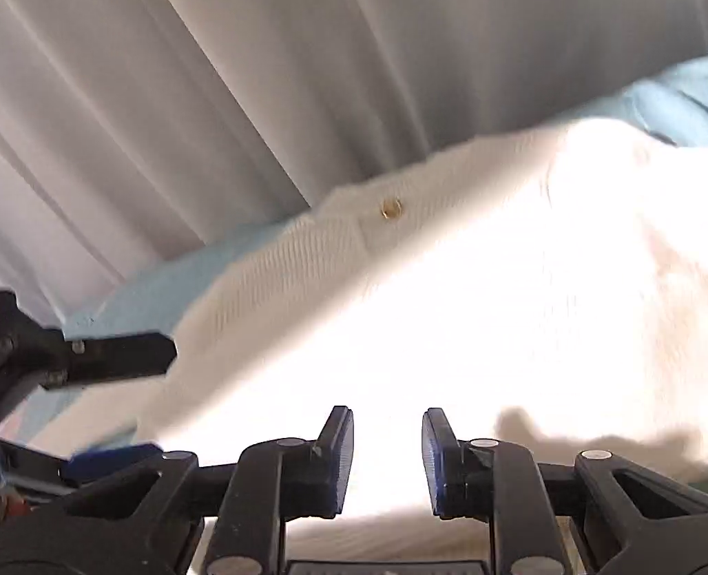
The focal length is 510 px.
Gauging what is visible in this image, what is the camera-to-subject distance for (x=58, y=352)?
14.9 centimetres

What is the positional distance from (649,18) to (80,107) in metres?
0.628

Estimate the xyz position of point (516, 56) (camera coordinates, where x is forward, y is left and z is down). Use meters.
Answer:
(0.433, -0.151, -0.219)

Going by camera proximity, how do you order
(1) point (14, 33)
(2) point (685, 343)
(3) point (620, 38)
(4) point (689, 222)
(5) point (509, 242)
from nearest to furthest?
(2) point (685, 343)
(4) point (689, 222)
(5) point (509, 242)
(3) point (620, 38)
(1) point (14, 33)

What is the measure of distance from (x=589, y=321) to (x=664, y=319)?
3.4 centimetres

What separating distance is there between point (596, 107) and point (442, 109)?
0.175 m

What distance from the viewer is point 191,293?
0.532 metres

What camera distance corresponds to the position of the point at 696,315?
0.581 feet

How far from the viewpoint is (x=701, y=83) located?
0.282 metres

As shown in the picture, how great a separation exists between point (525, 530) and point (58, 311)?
936mm

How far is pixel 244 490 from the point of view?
7.6 cm

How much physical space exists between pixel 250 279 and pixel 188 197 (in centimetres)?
24.2

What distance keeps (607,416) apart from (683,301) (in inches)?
2.49

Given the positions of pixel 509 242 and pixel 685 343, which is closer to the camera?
pixel 685 343

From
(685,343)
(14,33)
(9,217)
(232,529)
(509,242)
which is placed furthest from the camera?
(9,217)

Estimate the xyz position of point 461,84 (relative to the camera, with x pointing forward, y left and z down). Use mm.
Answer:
(466, -103, -198)

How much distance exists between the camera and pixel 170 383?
38.6 centimetres

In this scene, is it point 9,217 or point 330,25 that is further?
point 9,217

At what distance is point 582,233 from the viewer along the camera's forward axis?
246 millimetres

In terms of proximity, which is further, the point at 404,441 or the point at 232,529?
the point at 404,441

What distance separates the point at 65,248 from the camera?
694 mm

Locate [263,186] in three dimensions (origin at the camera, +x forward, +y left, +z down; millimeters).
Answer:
(583, 105, -116)

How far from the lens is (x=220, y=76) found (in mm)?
497
